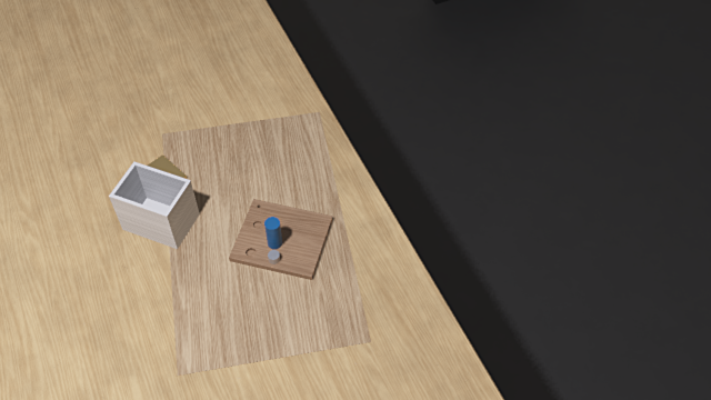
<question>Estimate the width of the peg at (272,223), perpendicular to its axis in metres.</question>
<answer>0.02 meters.</answer>
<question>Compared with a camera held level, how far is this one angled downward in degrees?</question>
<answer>53°.</answer>
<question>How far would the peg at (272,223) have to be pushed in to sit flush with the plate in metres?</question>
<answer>0.05 meters.</answer>
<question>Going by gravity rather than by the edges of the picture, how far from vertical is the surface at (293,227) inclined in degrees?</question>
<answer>90°.</answer>
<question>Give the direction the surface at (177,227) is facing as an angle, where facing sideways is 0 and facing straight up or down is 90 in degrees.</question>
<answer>0°.</answer>
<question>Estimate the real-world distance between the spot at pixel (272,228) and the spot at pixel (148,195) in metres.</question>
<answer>0.23 meters.</answer>
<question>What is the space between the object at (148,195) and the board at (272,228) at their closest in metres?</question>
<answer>0.07 meters.</answer>
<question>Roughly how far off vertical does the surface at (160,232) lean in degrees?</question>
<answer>0°.</answer>
